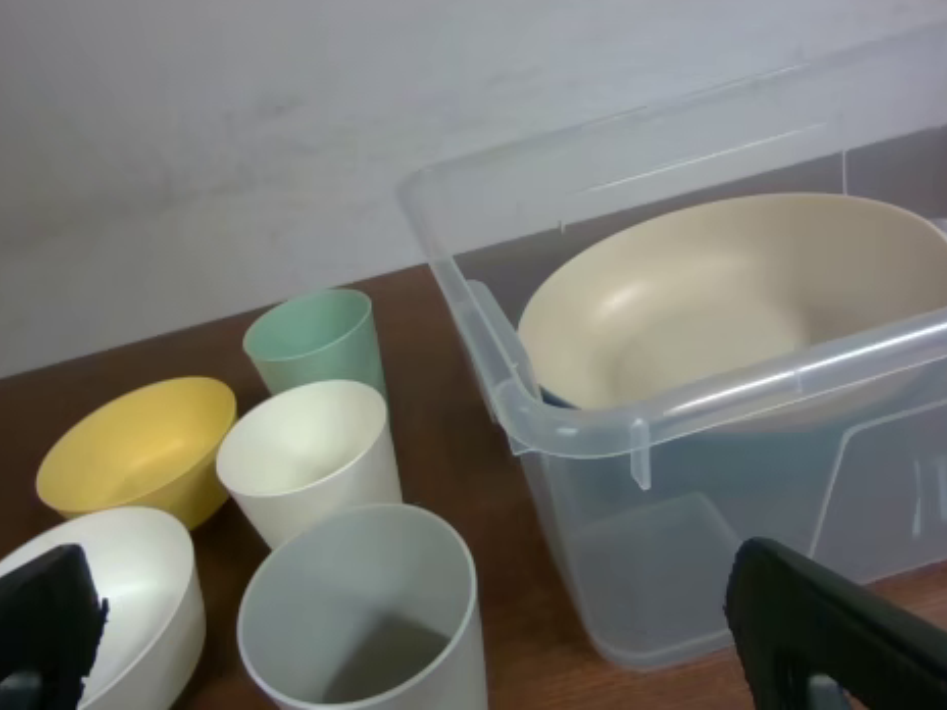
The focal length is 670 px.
Check: the white bowl @ x=135, y=539 lies to the left of the end effector?
Yes
By how much, and which way, is the yellow bowl @ x=129, y=458 off to the side of the gripper? Give it in centimeters. Just the number. Positive means right.
-19.0
